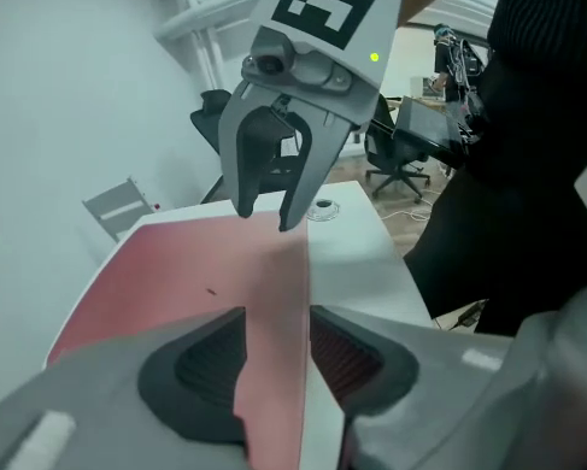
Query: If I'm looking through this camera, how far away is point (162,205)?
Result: 1.291 meters
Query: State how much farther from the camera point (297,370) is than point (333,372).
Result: 0.065 meters
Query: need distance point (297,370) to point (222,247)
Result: 0.210 meters
